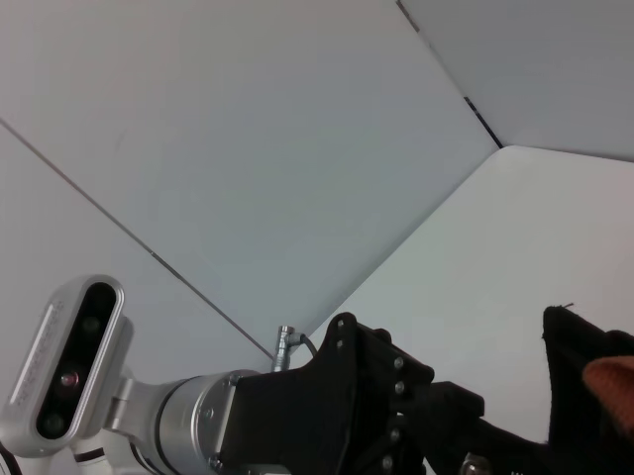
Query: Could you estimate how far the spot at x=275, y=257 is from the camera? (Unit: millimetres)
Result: 732 millimetres
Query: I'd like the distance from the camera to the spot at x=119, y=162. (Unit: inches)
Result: 25.5 inches
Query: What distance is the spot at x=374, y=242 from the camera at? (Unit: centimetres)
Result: 76.9 centimetres
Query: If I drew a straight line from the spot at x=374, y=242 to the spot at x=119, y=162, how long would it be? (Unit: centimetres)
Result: 32.2 centimetres
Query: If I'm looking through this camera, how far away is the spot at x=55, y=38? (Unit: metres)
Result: 0.600 metres
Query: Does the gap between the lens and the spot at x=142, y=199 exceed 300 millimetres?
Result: yes
